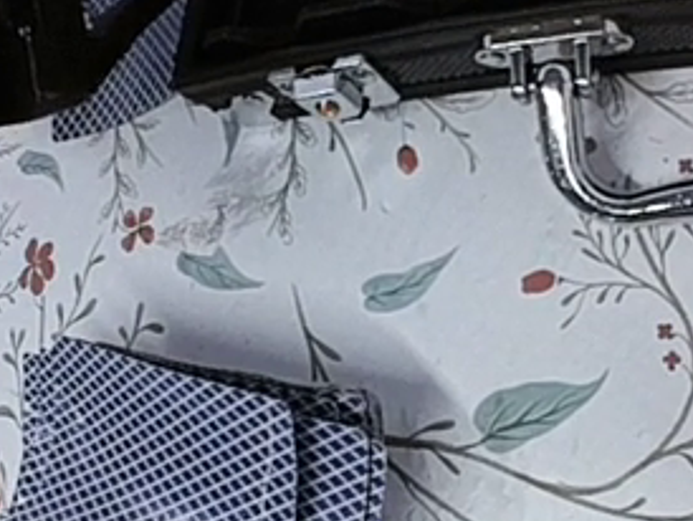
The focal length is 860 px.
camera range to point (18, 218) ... 29.2 cm
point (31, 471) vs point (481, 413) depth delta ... 3.5 cm
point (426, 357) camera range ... 20.5 cm
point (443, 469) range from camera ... 19.5 cm
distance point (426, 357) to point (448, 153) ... 5.2 cm
